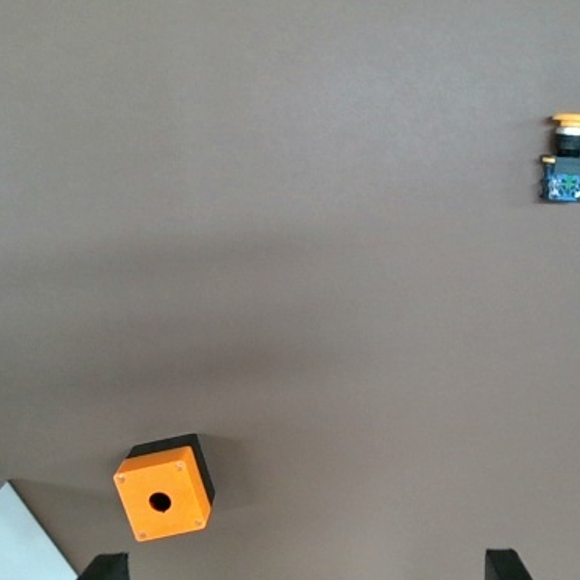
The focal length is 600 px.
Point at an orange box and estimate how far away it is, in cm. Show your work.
Pixel: (165, 489)
Endpoints: (154, 441), (175, 534)
Span in the image = sqrt((175 - 154)**2 + (534 - 441)**2) = 95 px
Physical span ~ 9.7 cm
Distance from the camera = focal length * physical span / span in the image = 600 * 9.7 / 95 = 61.3 cm
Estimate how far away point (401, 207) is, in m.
0.575
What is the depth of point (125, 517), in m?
0.656
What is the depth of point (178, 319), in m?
0.598
